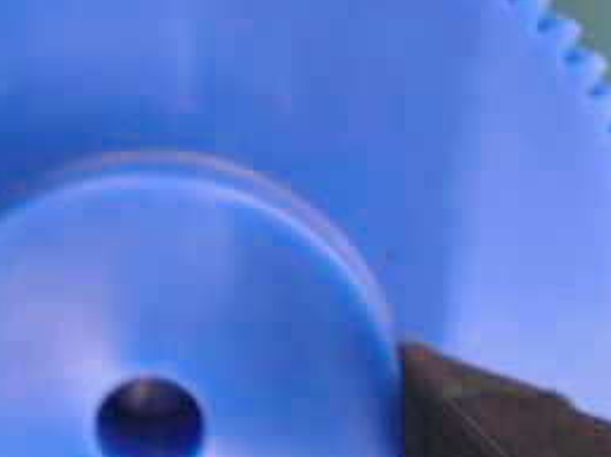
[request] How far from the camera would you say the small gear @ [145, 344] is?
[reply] Around 5.3 in.
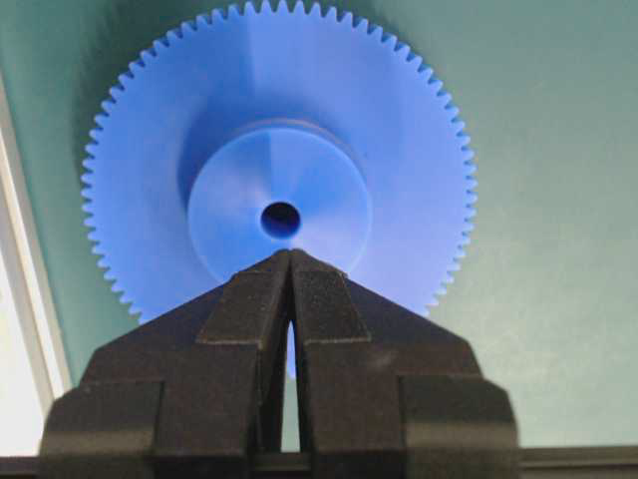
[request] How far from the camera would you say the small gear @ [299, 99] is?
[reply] Around 7.6 in.
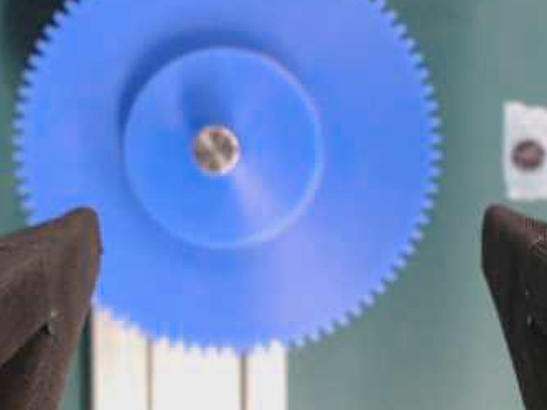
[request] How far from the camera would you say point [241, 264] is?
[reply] Around 12.1 in.
